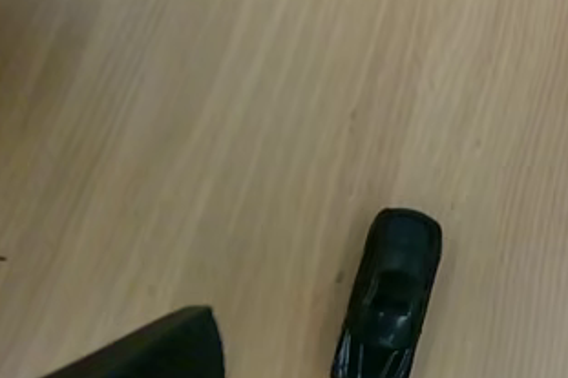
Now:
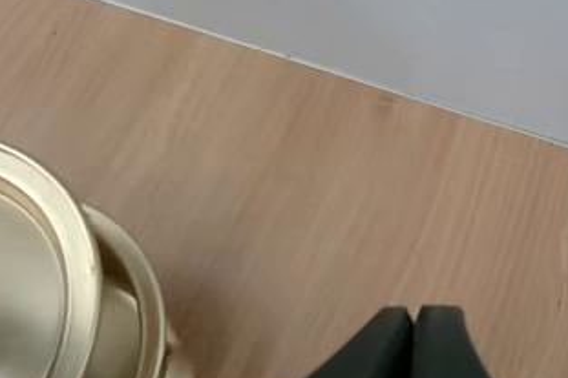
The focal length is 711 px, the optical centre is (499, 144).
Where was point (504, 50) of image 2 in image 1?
out of view
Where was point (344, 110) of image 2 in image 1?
out of view
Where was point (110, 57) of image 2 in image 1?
out of view
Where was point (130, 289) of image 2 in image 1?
out of view
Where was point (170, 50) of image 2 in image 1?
out of view
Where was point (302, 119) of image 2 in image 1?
out of view
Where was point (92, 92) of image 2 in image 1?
out of view
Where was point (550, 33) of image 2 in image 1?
out of view
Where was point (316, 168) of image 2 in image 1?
out of view
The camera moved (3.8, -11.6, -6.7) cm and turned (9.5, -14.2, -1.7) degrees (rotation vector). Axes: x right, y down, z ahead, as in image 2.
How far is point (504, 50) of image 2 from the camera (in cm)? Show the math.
Same point in image 1: out of view, so can't triangulate
Estimated depth ≈ 38.1 cm
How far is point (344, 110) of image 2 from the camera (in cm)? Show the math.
Same point in image 1: out of view, so can't triangulate
Estimated depth ≈ 44.8 cm
